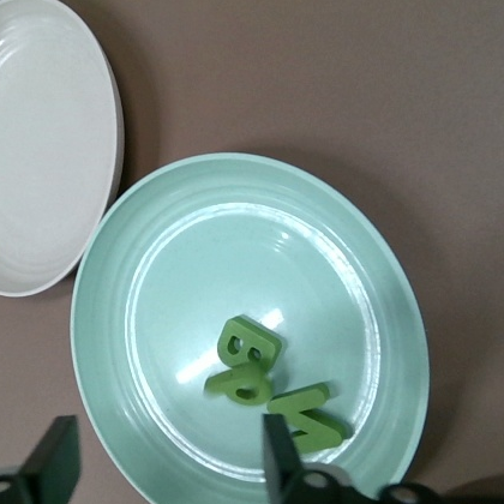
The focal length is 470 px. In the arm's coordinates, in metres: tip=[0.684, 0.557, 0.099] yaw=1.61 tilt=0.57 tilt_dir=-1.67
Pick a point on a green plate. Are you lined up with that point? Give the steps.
Green plate: at (223, 237)
Spot straight below the gripper: (269, 373)
Error right in the picture: about -0.027 m
Error up in the picture: about 0.070 m
Picture right, in the arm's axes = (cos(yaw), sin(yaw)) = (cos(1.61), sin(1.61)) = (-0.039, 0.999)
Picture up, in the arm's axes = (-sin(yaw), cos(yaw)) = (-0.999, -0.039)
Move = error right * picture right + error up * picture up = -0.027 * (-0.039, 0.999) + 0.070 * (-0.999, -0.039) = (-0.069, -0.030) m
New position = tip + move = (0.684, 0.557) + (-0.069, -0.030) = (0.615, 0.527) m
Length of the move = sqrt((-0.069)^2 + (-0.030)^2) = 0.075 m
Lined up (within 0.02 m)? 0.075 >= 0.02, so no
